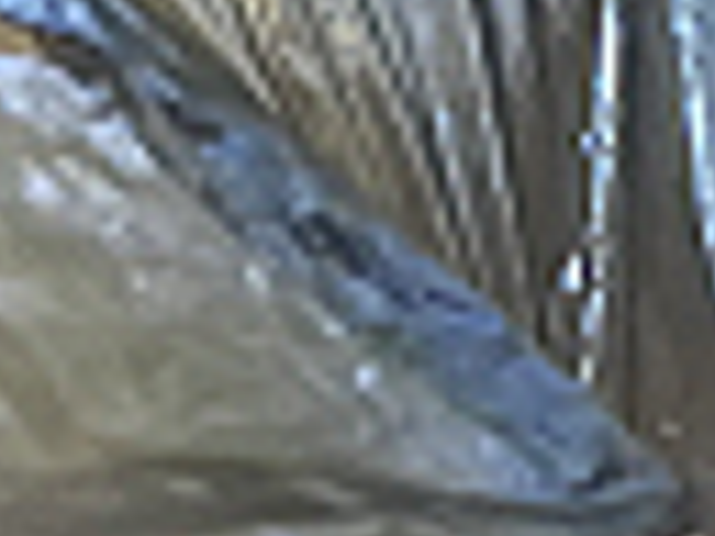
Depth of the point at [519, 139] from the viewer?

14cm

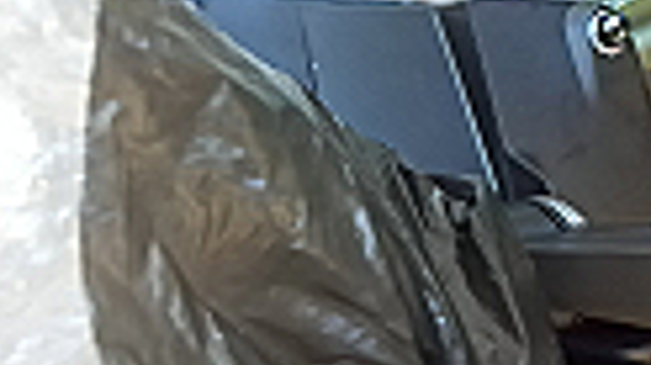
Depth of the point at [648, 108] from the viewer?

56cm

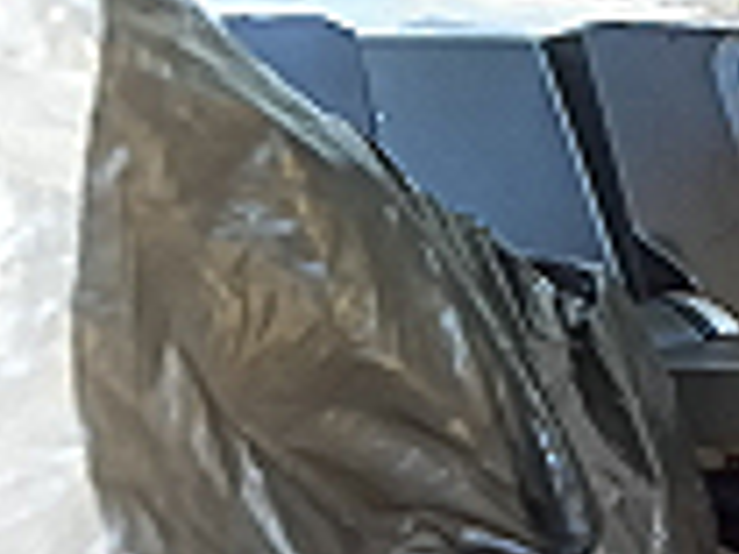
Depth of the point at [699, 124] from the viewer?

53cm

